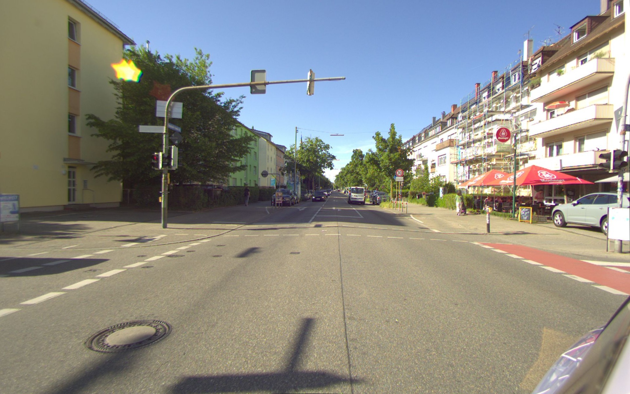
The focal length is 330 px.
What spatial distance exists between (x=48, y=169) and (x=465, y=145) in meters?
38.0

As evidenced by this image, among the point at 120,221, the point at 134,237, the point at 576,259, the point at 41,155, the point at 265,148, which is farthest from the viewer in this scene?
the point at 265,148

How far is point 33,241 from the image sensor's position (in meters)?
9.48

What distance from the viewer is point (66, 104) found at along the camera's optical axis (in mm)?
19208

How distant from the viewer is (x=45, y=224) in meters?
13.1

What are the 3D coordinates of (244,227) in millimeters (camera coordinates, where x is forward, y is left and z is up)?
(13748, 2788, -1371)

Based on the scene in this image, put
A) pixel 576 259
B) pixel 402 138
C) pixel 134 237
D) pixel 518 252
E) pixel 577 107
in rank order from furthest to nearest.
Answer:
pixel 402 138 → pixel 577 107 → pixel 134 237 → pixel 518 252 → pixel 576 259

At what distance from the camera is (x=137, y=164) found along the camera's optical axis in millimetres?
22764

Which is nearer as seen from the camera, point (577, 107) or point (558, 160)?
point (558, 160)

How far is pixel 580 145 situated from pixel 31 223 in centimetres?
3221

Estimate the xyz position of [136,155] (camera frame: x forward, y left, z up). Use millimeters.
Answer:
(18227, 9746, 2047)

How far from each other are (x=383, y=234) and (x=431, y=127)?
5452 cm

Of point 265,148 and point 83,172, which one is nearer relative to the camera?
point 83,172

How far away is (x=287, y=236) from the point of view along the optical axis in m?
10.3

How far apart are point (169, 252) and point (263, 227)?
559 centimetres

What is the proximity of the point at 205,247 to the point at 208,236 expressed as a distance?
241 cm

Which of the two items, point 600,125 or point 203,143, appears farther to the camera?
point 600,125

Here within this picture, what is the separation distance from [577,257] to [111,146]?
26.0 m

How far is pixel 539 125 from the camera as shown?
1010 inches

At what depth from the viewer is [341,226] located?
42.8 ft

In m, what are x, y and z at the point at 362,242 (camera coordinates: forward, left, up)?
(9.10, -1.45, -1.33)

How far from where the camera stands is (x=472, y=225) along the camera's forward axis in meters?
15.1

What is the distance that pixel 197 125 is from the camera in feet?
69.3
